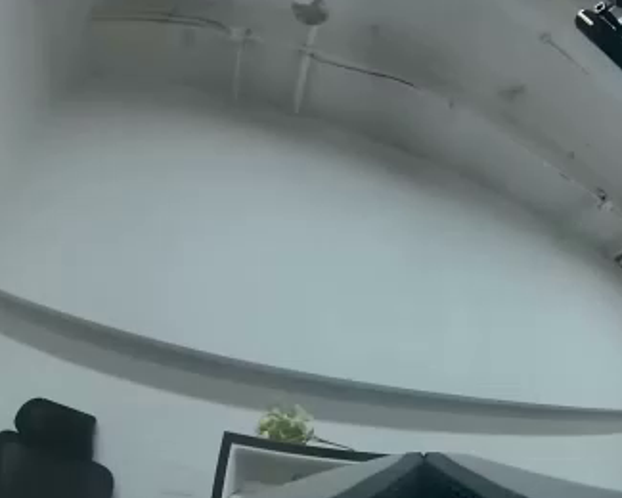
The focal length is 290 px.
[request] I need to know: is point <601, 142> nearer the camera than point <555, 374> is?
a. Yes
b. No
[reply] b
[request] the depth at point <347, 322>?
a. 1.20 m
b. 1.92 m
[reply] a
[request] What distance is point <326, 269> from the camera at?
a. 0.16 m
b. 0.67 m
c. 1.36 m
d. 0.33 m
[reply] c
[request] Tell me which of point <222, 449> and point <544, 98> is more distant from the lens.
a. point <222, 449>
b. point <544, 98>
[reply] b
